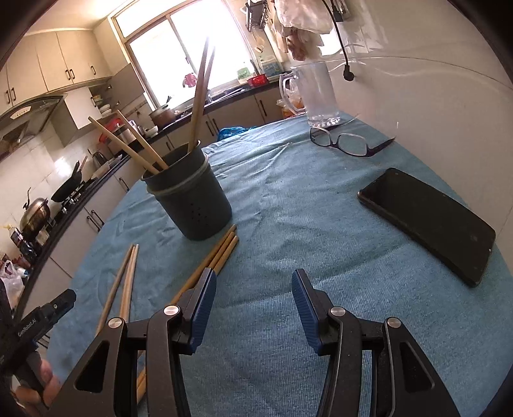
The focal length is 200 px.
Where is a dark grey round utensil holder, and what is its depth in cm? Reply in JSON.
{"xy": [188, 190], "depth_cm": 19.4}
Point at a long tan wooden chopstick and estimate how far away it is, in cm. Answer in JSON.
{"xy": [138, 158], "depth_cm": 20.5}
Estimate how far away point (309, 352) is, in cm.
10.7
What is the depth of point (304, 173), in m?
0.265
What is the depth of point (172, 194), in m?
0.191
